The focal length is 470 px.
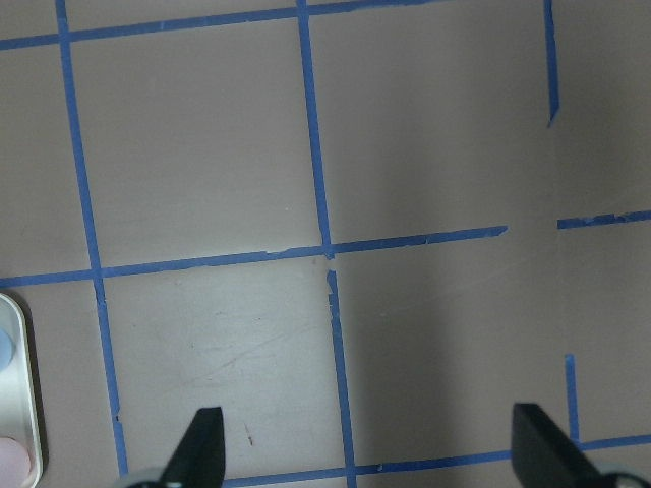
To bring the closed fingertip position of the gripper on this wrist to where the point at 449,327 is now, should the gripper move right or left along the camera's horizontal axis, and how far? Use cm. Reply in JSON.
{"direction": "right", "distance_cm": 11.3}

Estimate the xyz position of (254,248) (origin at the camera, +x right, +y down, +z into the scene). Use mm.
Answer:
(-78, 5, 485)

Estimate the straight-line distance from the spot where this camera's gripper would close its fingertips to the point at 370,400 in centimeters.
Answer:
35.6

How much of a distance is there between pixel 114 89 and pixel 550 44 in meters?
0.441

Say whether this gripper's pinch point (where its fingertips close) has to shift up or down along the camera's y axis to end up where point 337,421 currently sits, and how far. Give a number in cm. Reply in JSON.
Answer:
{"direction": "down", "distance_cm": 13.1}

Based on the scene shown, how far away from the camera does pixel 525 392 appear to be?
1.637ft

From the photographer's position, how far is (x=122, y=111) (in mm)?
474

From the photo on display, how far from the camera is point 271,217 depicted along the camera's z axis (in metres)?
0.483

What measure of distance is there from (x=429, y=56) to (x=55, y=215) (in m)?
0.413

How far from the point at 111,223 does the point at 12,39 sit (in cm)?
20.7

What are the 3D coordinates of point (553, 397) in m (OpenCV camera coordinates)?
(0.238, 0.164, 0.500)

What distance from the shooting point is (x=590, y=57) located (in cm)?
47.3

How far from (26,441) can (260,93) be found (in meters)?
0.440

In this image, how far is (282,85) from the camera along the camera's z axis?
47.3 cm

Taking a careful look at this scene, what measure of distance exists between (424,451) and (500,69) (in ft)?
1.331

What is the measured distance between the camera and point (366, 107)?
0.475 metres

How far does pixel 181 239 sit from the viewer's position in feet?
1.588

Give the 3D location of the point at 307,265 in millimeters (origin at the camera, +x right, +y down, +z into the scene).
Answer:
(-23, 23, 487)

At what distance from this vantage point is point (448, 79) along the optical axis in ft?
1.553

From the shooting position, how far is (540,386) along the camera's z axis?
499mm

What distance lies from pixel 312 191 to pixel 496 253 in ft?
0.659

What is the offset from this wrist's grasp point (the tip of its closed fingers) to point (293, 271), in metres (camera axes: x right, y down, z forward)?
(-0.050, -0.029, 0.327)
